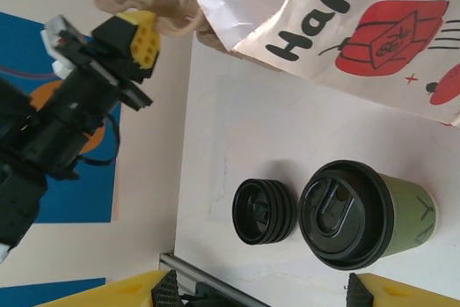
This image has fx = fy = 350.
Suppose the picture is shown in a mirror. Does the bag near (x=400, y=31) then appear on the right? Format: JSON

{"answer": "no"}

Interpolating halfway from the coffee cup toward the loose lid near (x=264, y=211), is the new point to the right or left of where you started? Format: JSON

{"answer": "left"}

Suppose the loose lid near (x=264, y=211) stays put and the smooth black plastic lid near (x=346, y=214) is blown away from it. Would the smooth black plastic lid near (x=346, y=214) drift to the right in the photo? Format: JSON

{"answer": "yes"}

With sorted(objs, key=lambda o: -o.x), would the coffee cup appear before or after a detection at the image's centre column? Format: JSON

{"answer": "before"}

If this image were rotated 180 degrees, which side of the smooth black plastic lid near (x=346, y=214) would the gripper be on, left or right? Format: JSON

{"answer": "right"}

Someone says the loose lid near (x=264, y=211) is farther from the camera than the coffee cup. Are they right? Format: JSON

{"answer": "yes"}

